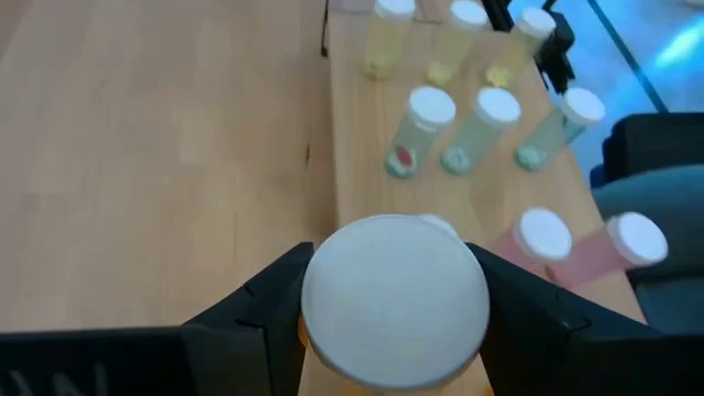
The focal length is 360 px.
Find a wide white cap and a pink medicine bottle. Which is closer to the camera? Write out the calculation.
Wide white cap: at (394, 297), depth: about 8.5 cm
Pink medicine bottle: at (534, 243), depth: about 16.5 cm
Depths: 8.5 < 16.5
Answer: wide white cap
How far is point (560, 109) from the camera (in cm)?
22.8
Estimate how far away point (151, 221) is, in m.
0.24
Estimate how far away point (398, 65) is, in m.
0.30
